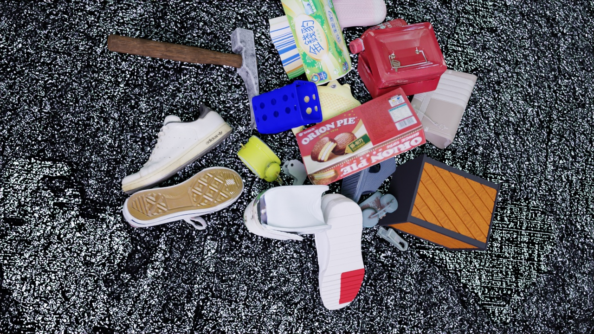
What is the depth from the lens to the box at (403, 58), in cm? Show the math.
Edge pixels: (358, 74), (438, 45)
Actual span across the view ≈ 18.7 cm
Span in pixels = √((438 − 358)² + (74 − 45)²) = 85 px
Focal length ≈ 430 px
Distance = focal length × actual span ÷ span in pixels = 430 × 18.7 ÷ 85 = 94.6 cm
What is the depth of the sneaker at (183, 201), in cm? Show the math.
Edge pixels: (125, 220), (242, 180)
Actual span across the view ≈ 24.1 cm
Span in pixels = √((242 − 125)² + (220 − 180)²) = 124 px
Distance = focal length × actual span ÷ span in pixels = 430 × 24.1 ÷ 124 = 83.6 cm
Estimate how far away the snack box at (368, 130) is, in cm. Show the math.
Edge pixels: (303, 163), (416, 114)
Actual span across the view ≈ 24.5 cm
Span in pixels = √((416 − 303)² + (163 − 114)²) = 123 px
Distance = focal length × actual span ÷ span in pixels = 430 × 24.5 ÷ 123 = 85.7 cm
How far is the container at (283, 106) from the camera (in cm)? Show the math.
Edge pixels: (254, 114), (319, 98)
Actual span across the view ≈ 13.8 cm
Span in pixels = √((319 − 254)² + (114 − 98)²) = 67 px
Distance = focal length × actual span ÷ span in pixels = 430 × 13.8 ÷ 67 = 88.6 cm
